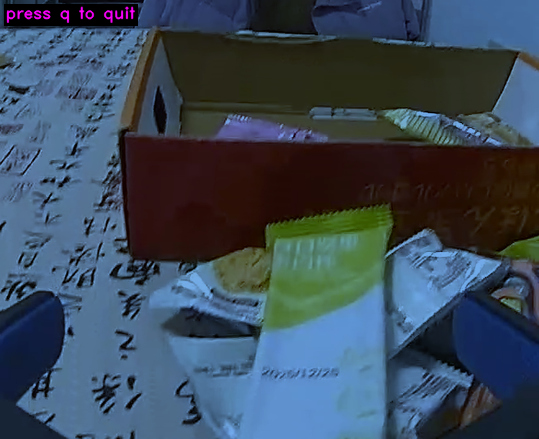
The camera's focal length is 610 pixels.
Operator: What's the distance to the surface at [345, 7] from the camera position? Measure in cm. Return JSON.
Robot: {"value_cm": 126.1}
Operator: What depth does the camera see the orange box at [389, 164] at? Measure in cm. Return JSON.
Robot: {"value_cm": 28.9}
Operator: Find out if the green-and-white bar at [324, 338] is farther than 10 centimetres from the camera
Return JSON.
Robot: {"value": true}
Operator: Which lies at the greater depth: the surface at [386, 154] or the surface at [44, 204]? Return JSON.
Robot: {"value": "surface at [44, 204]"}
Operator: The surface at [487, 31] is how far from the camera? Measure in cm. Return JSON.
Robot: {"value_cm": 169.8}
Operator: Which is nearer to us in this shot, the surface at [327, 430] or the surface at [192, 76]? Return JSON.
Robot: {"value": "surface at [327, 430]"}
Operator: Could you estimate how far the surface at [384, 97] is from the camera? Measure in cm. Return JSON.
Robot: {"value_cm": 50.7}
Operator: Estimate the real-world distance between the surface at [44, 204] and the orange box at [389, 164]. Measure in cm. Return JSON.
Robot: {"value_cm": 19.9}
